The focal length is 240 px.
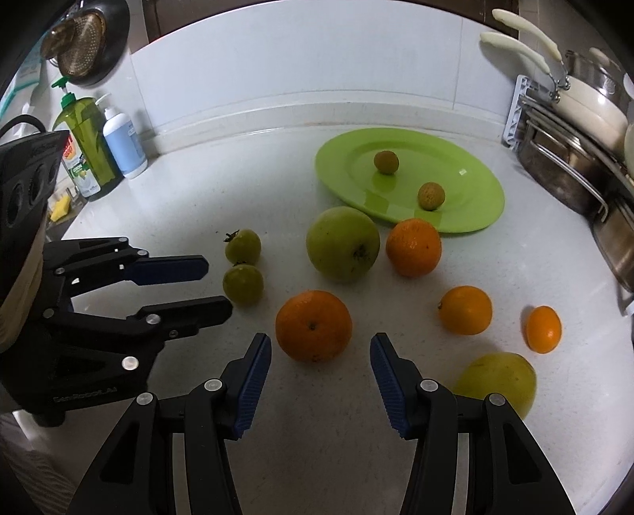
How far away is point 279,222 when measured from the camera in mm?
220

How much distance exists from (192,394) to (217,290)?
119 millimetres

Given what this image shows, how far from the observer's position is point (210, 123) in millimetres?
352

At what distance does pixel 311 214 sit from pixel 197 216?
127 millimetres

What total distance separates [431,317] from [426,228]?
61mm

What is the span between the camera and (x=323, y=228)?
0.496ft

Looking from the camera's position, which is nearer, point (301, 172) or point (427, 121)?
point (301, 172)

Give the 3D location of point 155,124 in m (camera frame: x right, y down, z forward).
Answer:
(-0.336, -0.298, 0.341)

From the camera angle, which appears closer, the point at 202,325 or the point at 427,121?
the point at 202,325

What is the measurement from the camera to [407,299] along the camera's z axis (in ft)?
0.537

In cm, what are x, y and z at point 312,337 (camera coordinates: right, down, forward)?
(-0.4, 3.3, 11.9)

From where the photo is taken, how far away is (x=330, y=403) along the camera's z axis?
126mm

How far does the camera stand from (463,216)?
19.5 centimetres

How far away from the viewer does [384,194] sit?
229 millimetres

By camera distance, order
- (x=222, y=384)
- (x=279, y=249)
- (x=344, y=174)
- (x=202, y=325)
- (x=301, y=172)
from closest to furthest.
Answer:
(x=222, y=384) → (x=202, y=325) → (x=279, y=249) → (x=344, y=174) → (x=301, y=172)

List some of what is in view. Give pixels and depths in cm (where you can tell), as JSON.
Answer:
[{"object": "mandarin", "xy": [414, 247], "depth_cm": 15.2}, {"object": "green soap bottle", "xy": [85, 139]}, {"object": "large green apple", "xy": [343, 244], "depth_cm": 14.5}, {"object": "lime-green plate", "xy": [468, 186], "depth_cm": 23.2}, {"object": "big orange", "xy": [314, 326], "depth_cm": 12.0}, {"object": "yellow-green fruit", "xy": [499, 380], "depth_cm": 8.5}]

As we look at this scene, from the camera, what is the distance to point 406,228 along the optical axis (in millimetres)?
158

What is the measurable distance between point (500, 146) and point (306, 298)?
19.70 inches
